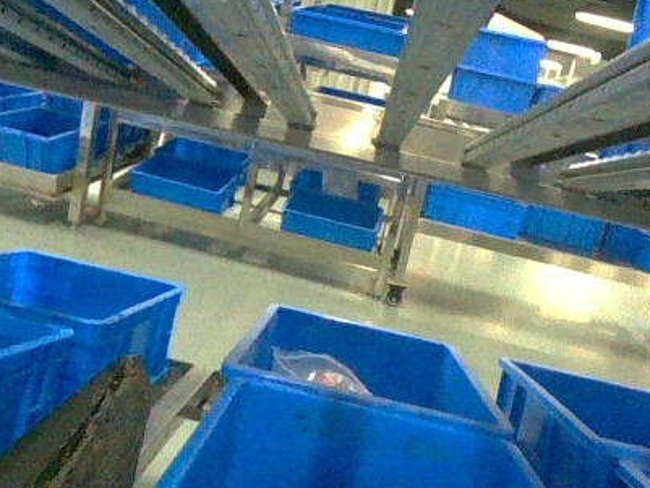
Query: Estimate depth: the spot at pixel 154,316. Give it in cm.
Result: 102.3 centimetres
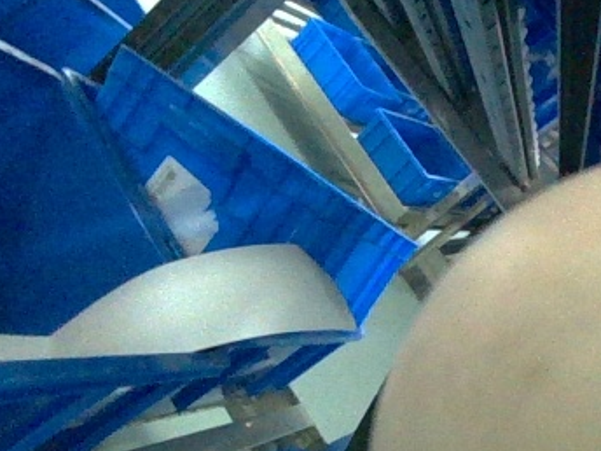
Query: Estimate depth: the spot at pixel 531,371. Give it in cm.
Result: 5.9 centimetres
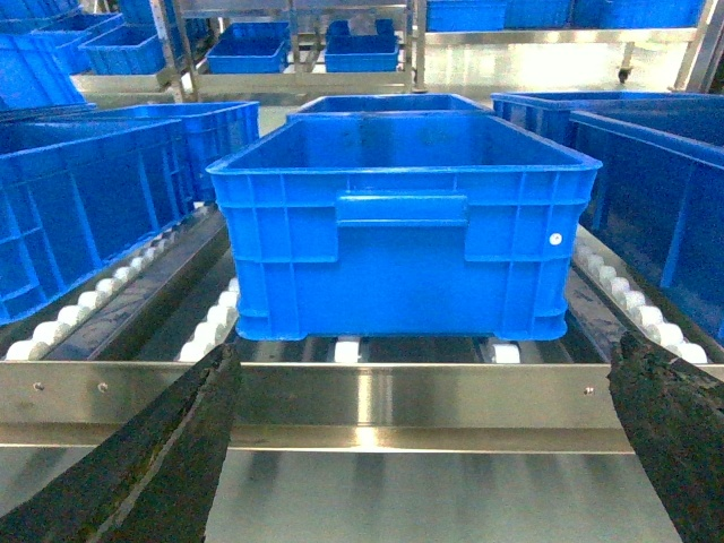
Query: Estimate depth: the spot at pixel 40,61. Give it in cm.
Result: 103.1 centimetres
